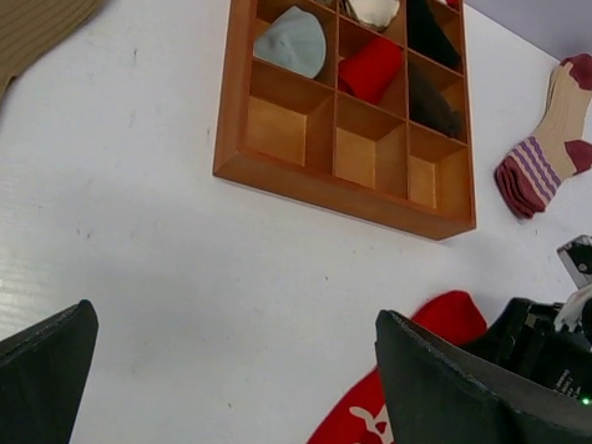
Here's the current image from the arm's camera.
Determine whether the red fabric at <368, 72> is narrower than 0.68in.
No.
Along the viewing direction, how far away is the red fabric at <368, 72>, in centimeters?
Estimated at 45.2cm.
